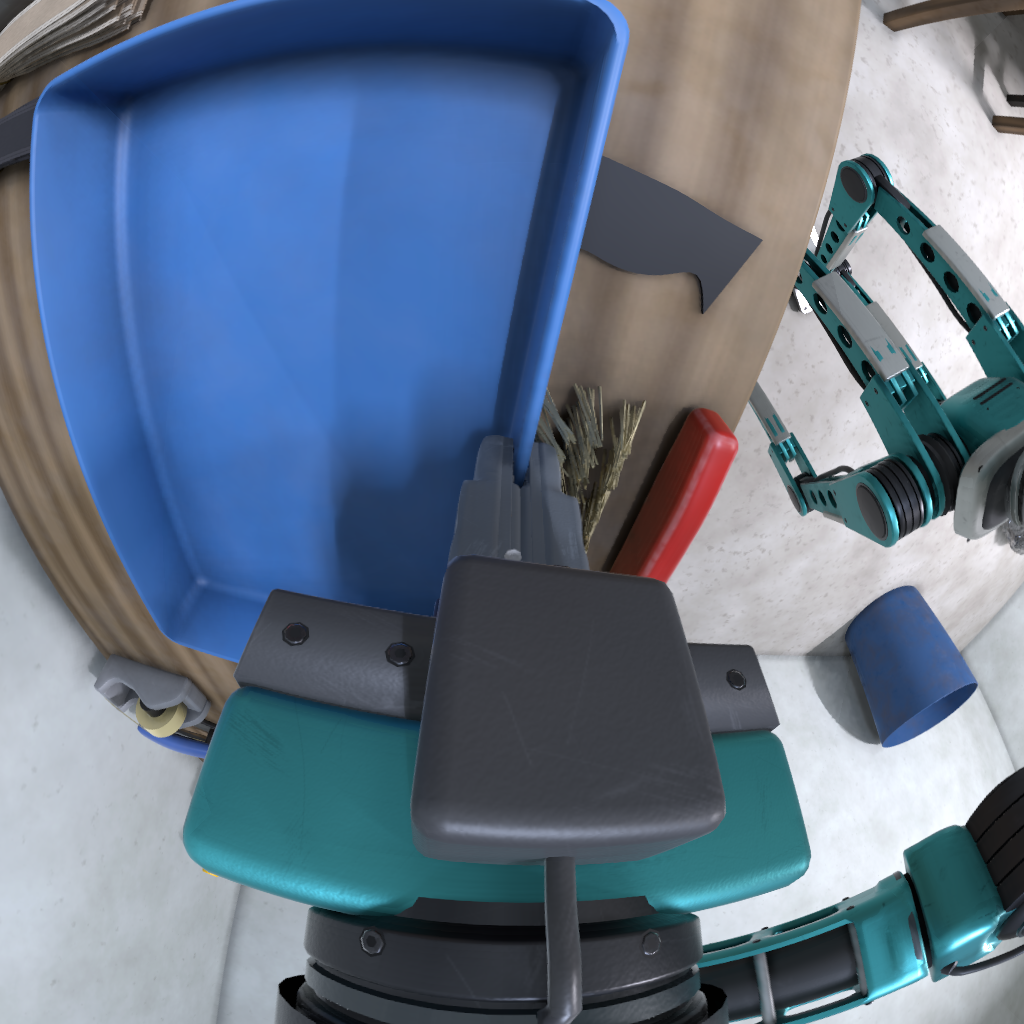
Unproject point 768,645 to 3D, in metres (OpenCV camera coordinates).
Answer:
(1.100, 0.573, 1.634)

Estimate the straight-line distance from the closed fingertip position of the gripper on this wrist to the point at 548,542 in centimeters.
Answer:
5.4

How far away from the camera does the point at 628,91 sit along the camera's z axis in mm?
100

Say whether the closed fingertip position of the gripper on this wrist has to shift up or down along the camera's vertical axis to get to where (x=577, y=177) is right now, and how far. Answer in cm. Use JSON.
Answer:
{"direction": "up", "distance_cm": 6.8}

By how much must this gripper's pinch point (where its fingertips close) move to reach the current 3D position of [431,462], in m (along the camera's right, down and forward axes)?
(-0.036, -0.008, 0.036)

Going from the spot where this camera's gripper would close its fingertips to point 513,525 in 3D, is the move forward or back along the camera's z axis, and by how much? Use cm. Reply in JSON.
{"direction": "back", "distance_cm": 4.5}

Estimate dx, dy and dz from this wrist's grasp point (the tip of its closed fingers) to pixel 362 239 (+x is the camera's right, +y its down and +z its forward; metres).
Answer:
(-0.054, -0.084, -0.024)

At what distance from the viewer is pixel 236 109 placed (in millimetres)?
94

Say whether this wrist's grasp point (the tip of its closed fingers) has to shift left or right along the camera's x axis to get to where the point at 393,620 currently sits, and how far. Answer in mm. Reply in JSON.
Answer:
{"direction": "left", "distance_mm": 20}

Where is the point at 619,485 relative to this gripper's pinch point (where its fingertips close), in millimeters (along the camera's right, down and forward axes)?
(49, 2, 45)

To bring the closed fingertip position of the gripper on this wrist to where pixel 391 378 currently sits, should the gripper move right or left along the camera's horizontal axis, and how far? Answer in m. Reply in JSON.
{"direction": "left", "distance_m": 0.049}

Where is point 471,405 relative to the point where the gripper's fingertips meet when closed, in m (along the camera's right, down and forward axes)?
(-0.017, -0.029, 0.018)

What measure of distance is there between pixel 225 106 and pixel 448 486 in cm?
19.5

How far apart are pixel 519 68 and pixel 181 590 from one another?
32.2cm

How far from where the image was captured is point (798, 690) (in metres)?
1.54

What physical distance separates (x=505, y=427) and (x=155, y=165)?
7.78 inches

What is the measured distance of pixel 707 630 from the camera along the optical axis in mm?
1558

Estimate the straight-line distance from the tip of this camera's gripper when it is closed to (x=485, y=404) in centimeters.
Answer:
3.6

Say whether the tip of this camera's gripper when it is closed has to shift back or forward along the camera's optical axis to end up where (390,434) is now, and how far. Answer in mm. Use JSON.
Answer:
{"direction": "forward", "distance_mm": 27}

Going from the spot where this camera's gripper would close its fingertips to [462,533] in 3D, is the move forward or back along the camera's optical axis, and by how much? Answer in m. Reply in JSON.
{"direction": "back", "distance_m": 0.052}
